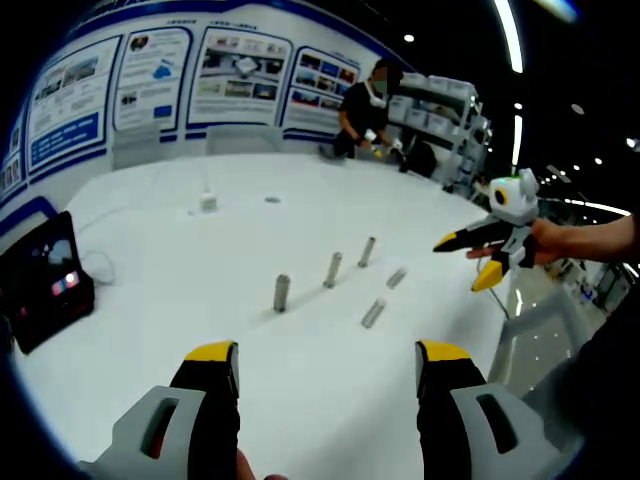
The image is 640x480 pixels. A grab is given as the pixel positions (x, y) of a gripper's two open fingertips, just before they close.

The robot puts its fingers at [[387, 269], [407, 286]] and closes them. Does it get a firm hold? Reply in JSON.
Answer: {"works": true}

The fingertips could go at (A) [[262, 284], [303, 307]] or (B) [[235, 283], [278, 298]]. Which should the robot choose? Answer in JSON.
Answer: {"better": "A", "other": "finger_hits_object"}

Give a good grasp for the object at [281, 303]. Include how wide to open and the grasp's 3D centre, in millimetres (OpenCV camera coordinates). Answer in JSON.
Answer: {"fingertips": [[266, 293], [297, 298]], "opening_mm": 37, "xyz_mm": [-50, 61, 246]}

